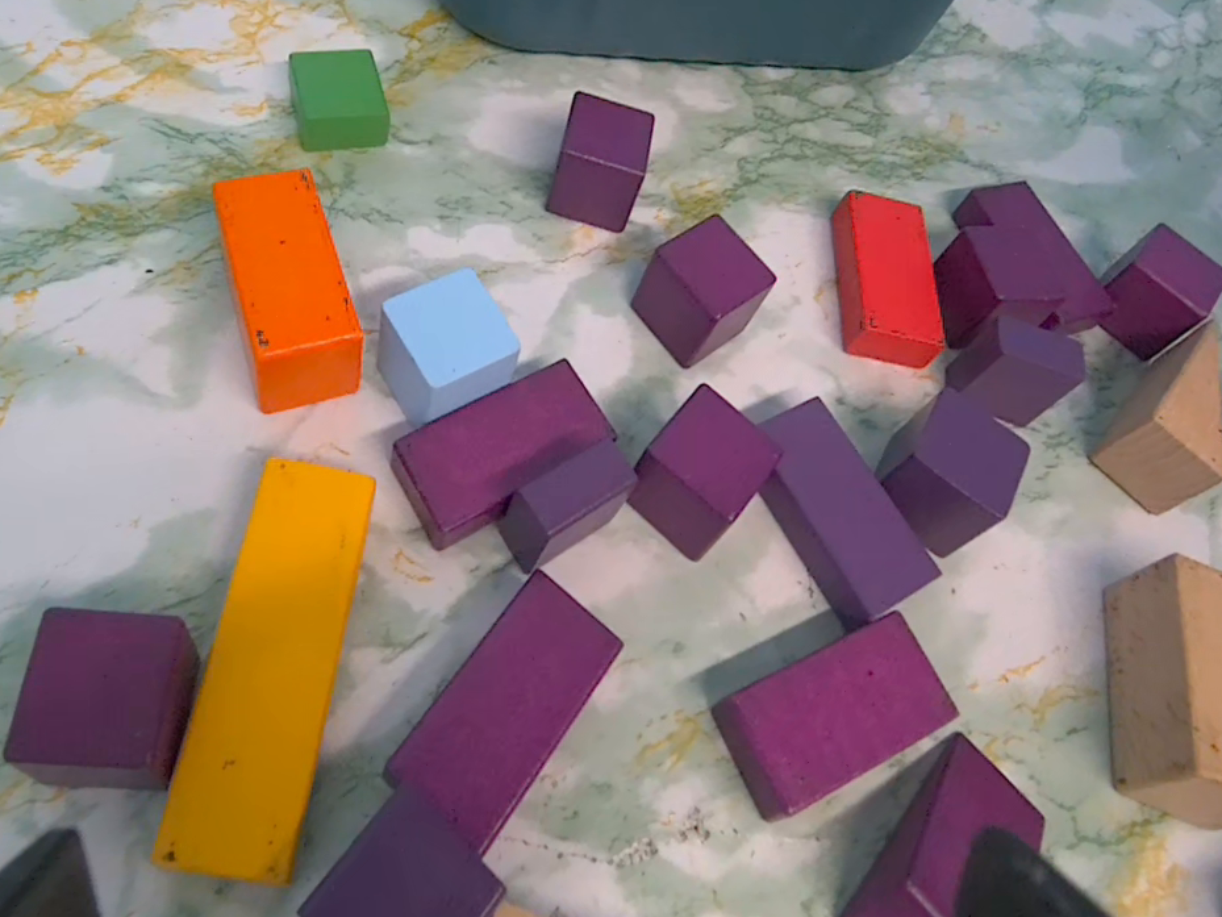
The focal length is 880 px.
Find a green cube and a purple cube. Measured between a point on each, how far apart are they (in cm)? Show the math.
Green cube: at (338, 96), depth: about 30.5 cm
Purple cube: at (111, 666), depth: about 18.8 cm
Difference in the image plane: about 15.0 cm
Depth difference = 30.5 - 18.8 = 11.7 cm
Straight-line distance = sqrt(difference in the image plane^2 + depth difference^2) = sqrt(15.0^2 + 11.7^2) = 19.0 cm
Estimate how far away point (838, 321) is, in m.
0.316
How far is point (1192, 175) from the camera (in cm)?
39.8
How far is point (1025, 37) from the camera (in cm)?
42.9
